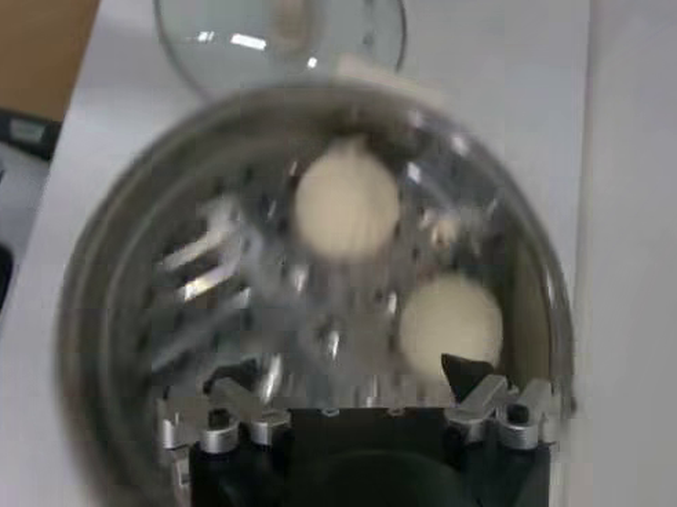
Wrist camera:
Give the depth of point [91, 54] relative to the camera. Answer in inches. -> approx. 18.2 inches
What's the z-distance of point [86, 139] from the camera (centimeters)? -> approx. 44.8 centimeters
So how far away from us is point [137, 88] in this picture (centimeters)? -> approx. 46.7 centimeters
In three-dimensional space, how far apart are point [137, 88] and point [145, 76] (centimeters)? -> approx. 1.6 centimeters
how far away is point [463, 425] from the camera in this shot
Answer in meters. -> approx. 0.151 meters
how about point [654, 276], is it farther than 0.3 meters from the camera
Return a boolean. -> true
